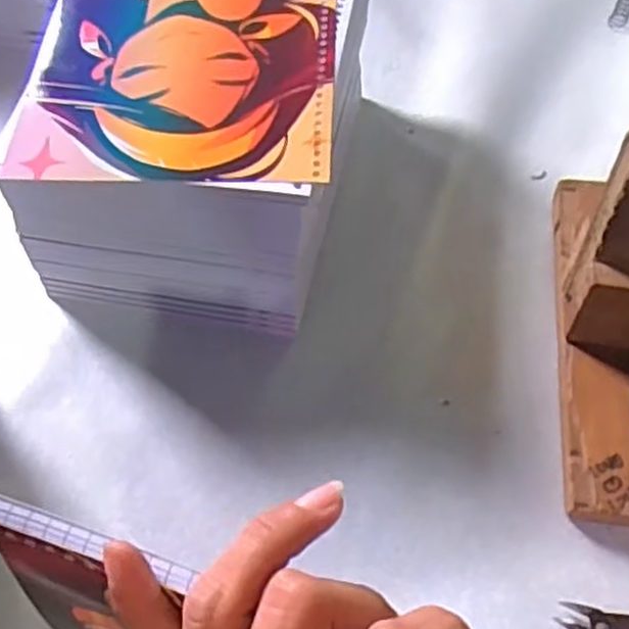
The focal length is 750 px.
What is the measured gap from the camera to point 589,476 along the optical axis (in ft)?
1.12

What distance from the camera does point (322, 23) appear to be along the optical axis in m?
0.38

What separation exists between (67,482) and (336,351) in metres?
0.15

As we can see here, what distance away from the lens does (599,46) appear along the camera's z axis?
526 mm

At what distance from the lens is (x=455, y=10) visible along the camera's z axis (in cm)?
55.7

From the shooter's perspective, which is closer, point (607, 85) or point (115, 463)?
point (115, 463)

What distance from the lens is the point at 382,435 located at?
1.216 feet

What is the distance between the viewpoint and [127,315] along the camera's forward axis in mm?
418

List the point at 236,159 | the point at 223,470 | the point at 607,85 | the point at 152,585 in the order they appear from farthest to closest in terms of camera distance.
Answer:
1. the point at 607,85
2. the point at 223,470
3. the point at 236,159
4. the point at 152,585

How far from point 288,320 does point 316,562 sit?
0.13m

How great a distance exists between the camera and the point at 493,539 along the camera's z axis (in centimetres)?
34.3

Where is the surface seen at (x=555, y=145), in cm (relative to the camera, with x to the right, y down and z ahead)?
(15.3, -10.7, 47.8)

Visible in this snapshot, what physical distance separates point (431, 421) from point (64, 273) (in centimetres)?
20.9

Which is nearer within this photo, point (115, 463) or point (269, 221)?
point (269, 221)

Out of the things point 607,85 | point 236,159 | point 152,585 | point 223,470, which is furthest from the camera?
point 607,85

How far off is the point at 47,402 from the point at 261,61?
204mm

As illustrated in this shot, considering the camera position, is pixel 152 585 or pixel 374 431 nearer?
pixel 152 585

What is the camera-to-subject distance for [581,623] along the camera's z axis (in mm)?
317

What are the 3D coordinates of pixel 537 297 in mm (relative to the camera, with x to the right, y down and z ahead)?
(125, -9, 418)

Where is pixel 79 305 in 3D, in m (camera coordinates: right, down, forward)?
(-0.131, -0.005, 0.419)

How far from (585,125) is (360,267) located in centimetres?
18.5

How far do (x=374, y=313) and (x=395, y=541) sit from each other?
4.94 inches

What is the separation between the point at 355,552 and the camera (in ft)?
1.10
